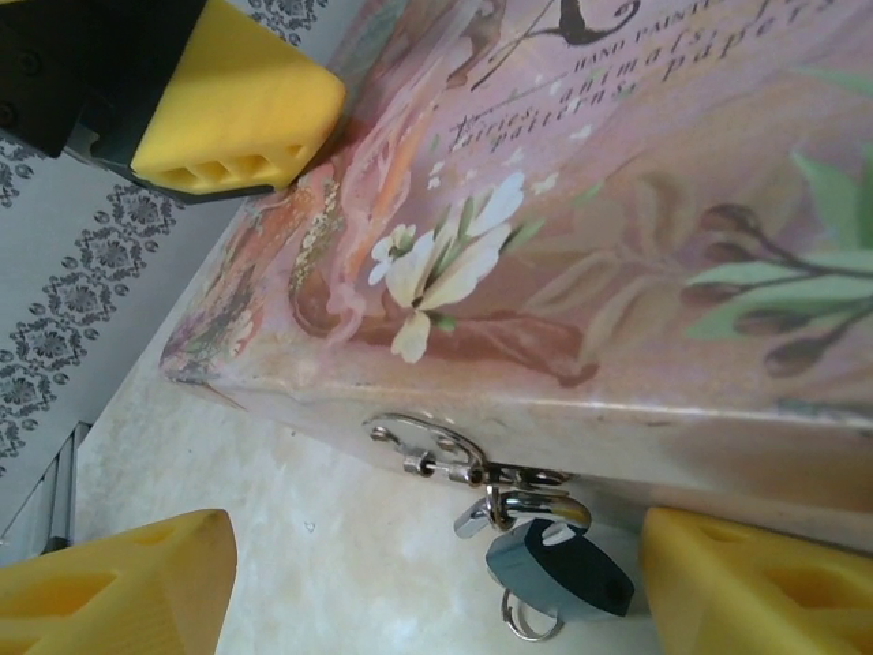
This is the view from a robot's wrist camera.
Question: Find the clasp and give the pixel. If it isn't there, say "null".
Answer: (433, 455)

Question: Left or right of the gripper: the padlock located at (564, 573)? If it isn't there, say "null".
Answer: right

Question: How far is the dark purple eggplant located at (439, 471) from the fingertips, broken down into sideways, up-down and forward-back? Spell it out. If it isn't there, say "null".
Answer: null

